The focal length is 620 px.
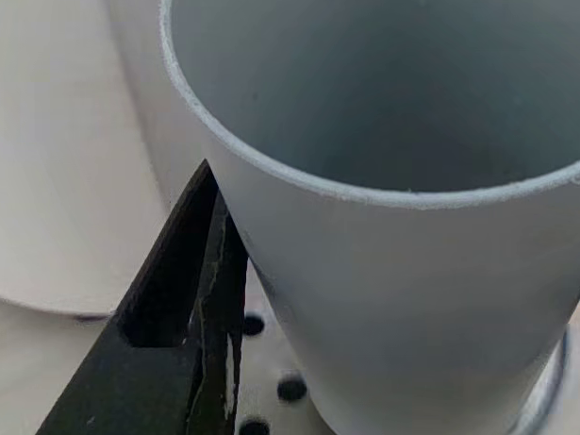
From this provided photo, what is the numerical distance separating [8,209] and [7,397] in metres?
0.078

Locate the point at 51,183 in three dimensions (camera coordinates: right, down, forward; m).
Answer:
(-0.071, -0.011, 0.194)

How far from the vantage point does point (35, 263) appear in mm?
229

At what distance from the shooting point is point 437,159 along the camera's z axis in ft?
0.492

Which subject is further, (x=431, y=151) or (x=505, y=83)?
(x=431, y=151)

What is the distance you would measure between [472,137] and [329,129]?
0.034 metres

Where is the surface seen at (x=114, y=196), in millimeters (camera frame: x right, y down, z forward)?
(-53, -7, 195)

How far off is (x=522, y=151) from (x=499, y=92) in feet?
0.049

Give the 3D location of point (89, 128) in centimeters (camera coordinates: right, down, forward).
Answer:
(-5.5, -2.5, 17.5)

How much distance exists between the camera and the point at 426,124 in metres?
0.144

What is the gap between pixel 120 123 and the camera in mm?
174

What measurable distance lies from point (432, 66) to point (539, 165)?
3.2 cm

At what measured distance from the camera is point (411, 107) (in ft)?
0.461

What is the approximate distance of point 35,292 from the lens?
0.243 metres

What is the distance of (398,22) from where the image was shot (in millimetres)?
123

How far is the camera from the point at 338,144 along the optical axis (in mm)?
144

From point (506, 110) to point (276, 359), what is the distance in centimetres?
11.0

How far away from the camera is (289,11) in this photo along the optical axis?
0.368 feet

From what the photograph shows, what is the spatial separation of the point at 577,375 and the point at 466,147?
13.7 cm
